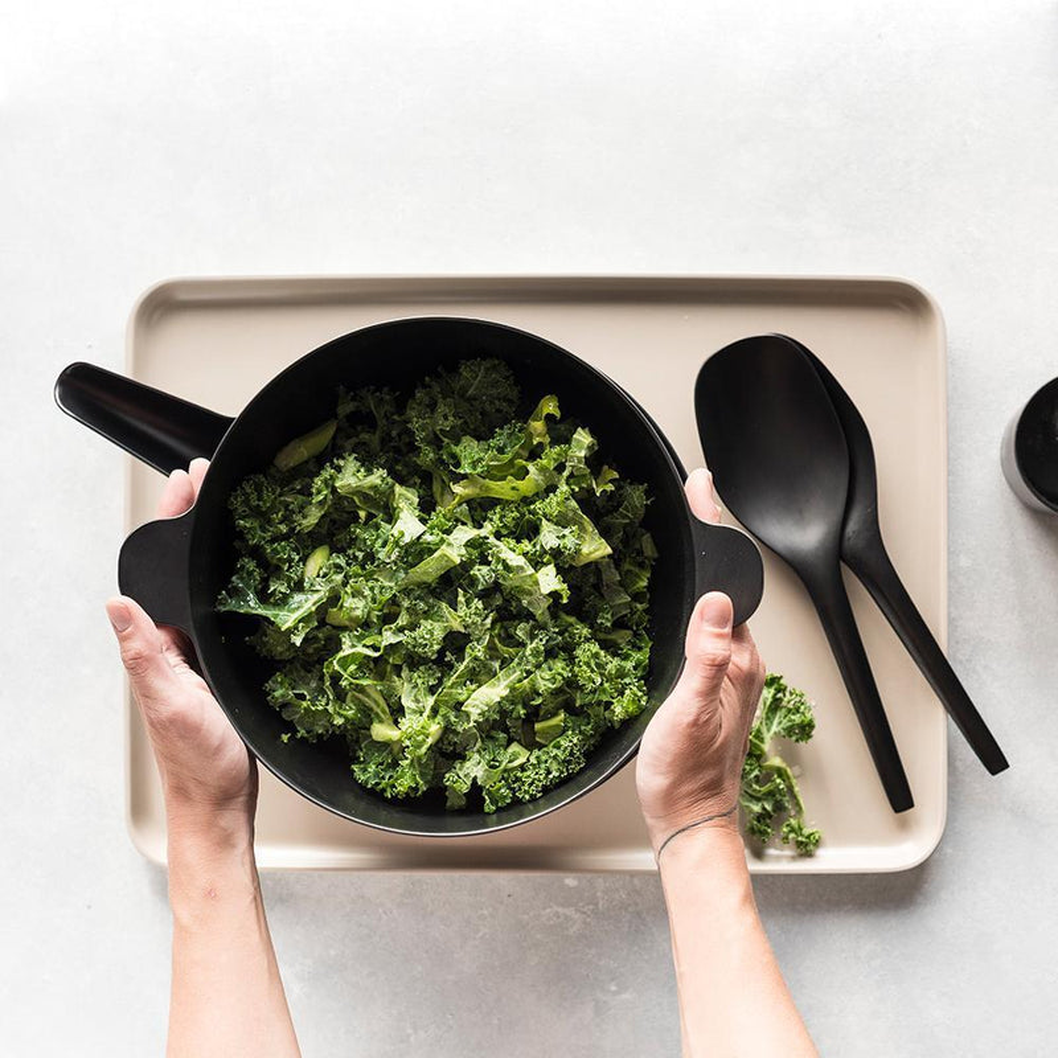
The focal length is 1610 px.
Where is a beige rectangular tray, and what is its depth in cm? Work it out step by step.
Pixel: (656, 369)
Edge pixels: (134, 376), (940, 614)
Span in pixels = sqrt((940 - 134)**2 + (614 - 376)**2) = 840 px
Actual span ~ 45.9 cm
Distance from the camera = focal length * actual span / span in pixels = 1610 * 45.9 / 840 = 88.0 cm
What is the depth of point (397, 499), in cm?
78.7
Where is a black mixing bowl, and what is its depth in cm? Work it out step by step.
Pixel: (299, 407)
Edge pixels: (56, 397), (759, 582)
Span in pixels = sqrt((759 - 56)**2 + (582 - 397)**2) = 727 px
Actual span ~ 35.6 cm
Distance from the camera = focal length * actual span / span in pixels = 1610 * 35.6 / 727 = 78.8 cm
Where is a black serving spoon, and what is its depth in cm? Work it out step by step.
Pixel: (794, 497)
Edge pixels: (738, 343), (905, 807)
Span in pixels = sqrt((905 - 738)**2 + (807 - 343)**2) = 493 px
Actual span ~ 26.6 cm
Distance from the camera = focal length * actual span / span in pixels = 1610 * 26.6 / 493 = 86.9 cm
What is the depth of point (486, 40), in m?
0.917
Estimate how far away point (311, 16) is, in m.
0.919
